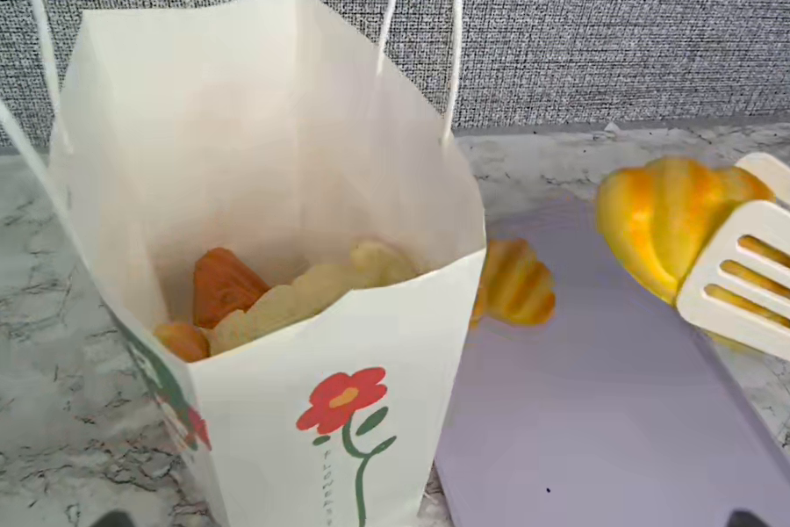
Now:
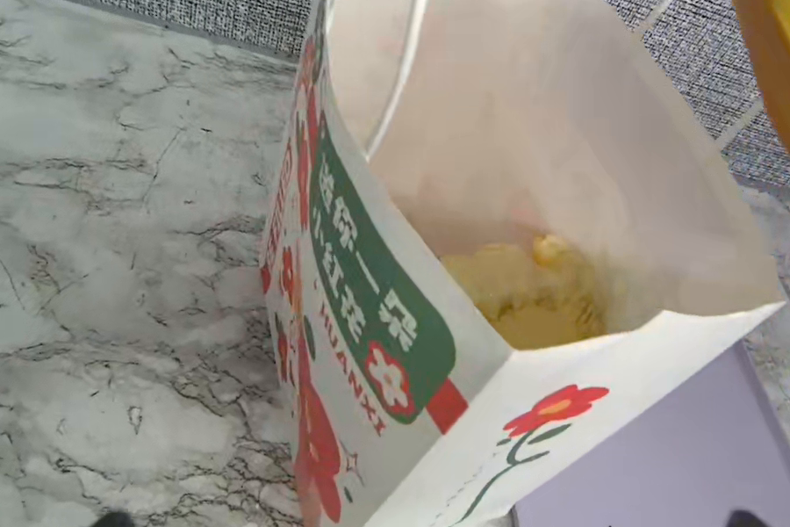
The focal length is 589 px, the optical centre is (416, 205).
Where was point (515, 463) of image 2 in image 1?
[366, 455]
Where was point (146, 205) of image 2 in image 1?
[63, 320]
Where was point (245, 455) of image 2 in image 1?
[182, 520]
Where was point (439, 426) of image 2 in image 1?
[205, 444]
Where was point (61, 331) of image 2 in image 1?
out of view
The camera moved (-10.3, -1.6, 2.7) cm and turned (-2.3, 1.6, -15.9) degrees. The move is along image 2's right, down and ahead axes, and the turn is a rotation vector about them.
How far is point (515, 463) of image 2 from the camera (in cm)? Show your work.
Match in image 1: (366, 455)
Lens distortion: small, but non-square pixels can throw off triangulation
Depth ≈ 25.3 cm
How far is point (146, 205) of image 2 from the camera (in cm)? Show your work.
Match in image 1: (63, 320)
Lens distortion: small
Corrected for the turn = (63, 320) rotated by (2.3, -1.6, 15.9) degrees = (27, 193)
Disparity in x = 27 − 146 = -119 px
Pixels from centre = 27 − 416 = -389 px
Depth = (focal length × move right − pixels from centre × move ahead) ÷ disparity = (589 × (-10.3) − (-389) × 2.7) ÷ (-119) = (-6066.7 − (-1050.3)) ÷ (-119) = -5016.4 ÷ (-119) = 42.2 cm
